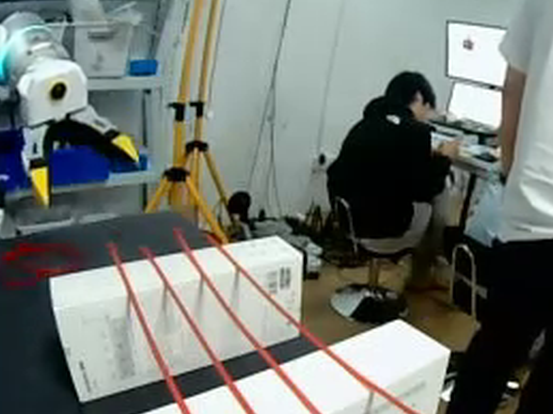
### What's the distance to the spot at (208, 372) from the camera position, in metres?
The camera sees the spot at (208, 372) at a depth of 0.471 metres.

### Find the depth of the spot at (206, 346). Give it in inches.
From where the picture was taken, the spot at (206, 346) is about 13.3 inches away.

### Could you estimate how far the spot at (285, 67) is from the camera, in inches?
The z-distance from the camera to the spot at (285, 67) is 110.7 inches.

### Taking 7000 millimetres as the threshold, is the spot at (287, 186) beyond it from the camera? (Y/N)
N

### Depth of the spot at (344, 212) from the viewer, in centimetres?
Relative to the camera, the spot at (344, 212) sits at a depth of 187.2 centimetres.

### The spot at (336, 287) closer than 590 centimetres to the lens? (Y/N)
Y

